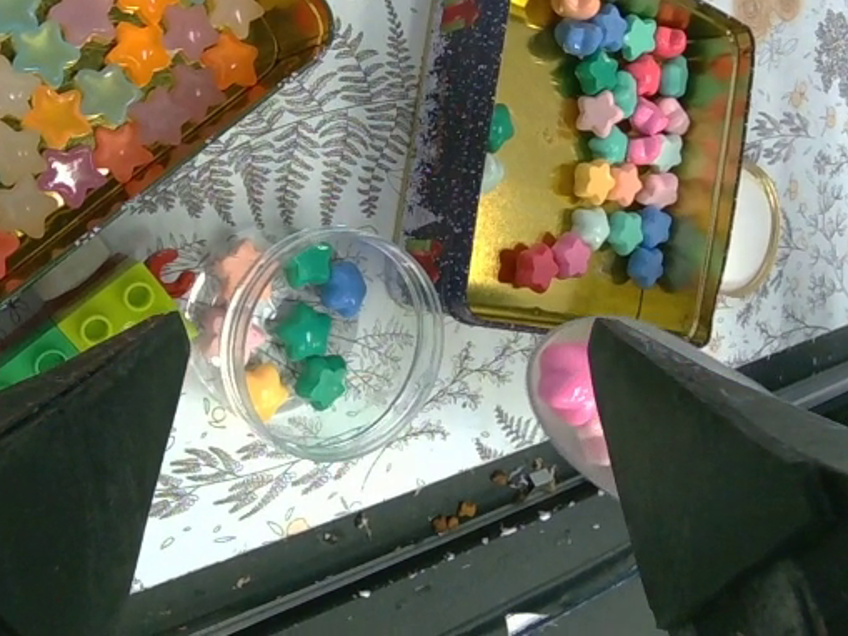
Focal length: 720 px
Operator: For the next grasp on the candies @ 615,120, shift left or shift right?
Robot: right
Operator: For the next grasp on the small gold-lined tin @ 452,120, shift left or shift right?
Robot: right
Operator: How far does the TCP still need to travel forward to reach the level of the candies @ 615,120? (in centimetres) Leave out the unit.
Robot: 20.4
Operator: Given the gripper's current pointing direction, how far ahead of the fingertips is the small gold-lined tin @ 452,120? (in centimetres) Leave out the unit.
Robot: 15.4
